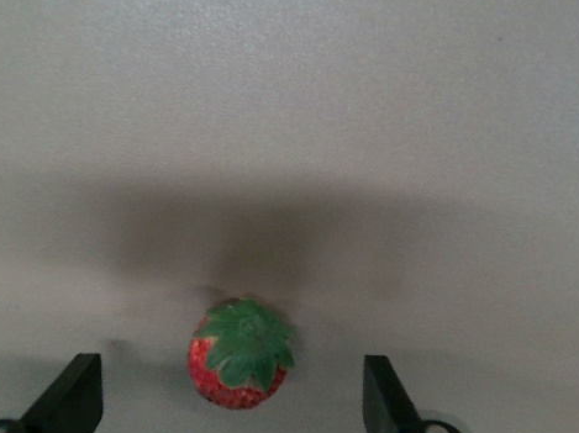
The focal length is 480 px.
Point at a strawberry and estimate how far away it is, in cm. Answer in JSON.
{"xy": [241, 360], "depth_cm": 13.9}
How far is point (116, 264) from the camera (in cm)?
15.2
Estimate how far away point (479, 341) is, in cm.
16.2
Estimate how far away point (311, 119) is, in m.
0.146
